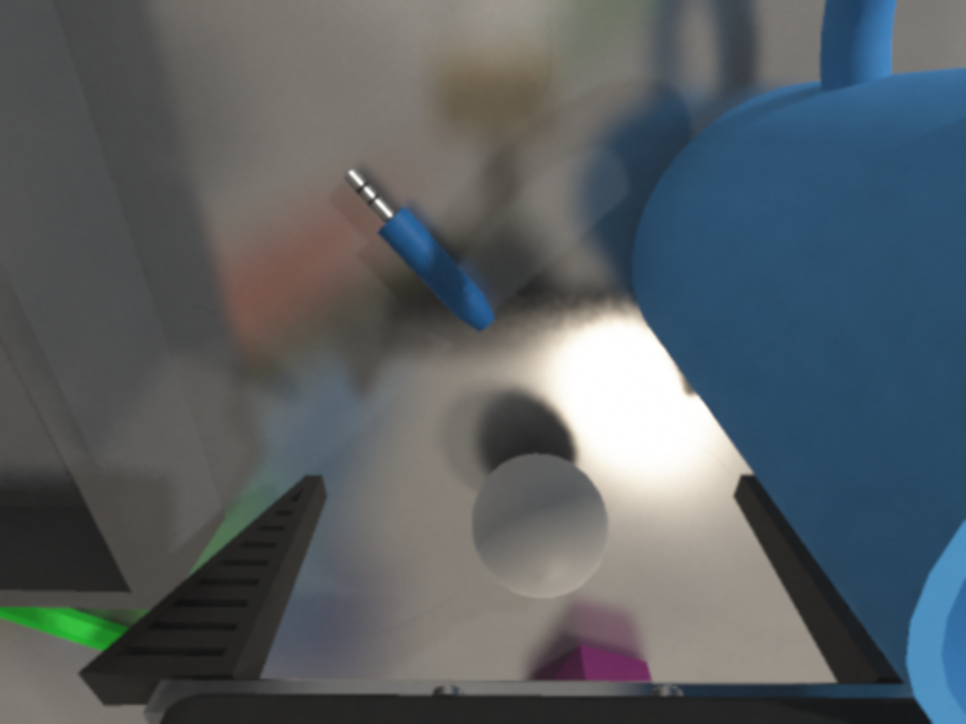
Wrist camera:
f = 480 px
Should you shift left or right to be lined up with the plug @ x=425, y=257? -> That's left.
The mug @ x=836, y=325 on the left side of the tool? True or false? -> False.
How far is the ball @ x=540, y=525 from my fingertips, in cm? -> Close to 1.1 cm.
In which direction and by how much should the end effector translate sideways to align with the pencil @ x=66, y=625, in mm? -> Roughly 176 mm to the left.
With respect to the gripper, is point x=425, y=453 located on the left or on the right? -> For point x=425, y=453, it's left.
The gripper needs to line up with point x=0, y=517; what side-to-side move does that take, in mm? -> It comes to 173 mm to the left.
